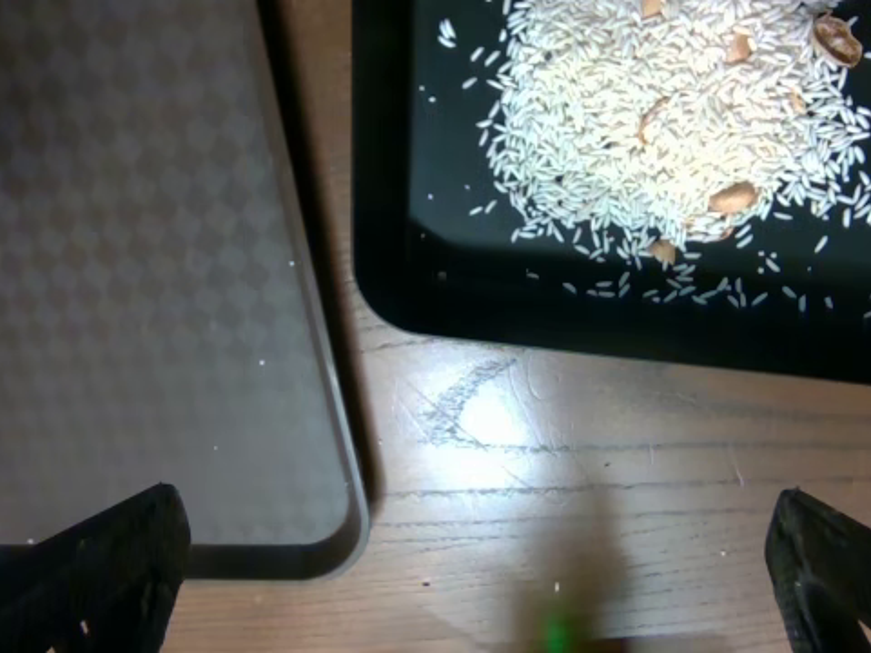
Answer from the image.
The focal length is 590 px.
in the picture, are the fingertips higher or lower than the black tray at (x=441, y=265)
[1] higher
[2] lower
[2]
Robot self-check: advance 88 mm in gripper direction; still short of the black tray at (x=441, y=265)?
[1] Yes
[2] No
[1]
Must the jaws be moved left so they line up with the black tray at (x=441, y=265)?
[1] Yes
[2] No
[1]
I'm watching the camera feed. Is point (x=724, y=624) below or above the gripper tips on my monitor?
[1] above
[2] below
[2]
